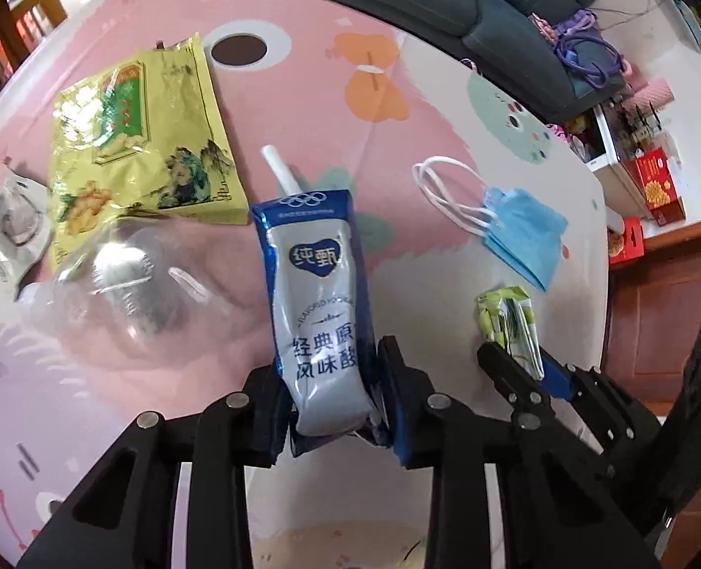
i need the depth for point 123,105
In centimetres, please. Leave out the unit.
10.4
i need the depth for point 563,202
In centimetres, please. Leave out the unit.
23.8
i need the depth for point 479,20
In centimetres, please. Leave out the unit.
79.6
i need the depth for point 211,68
In centimetres, please. Leave out the unit.
14.9
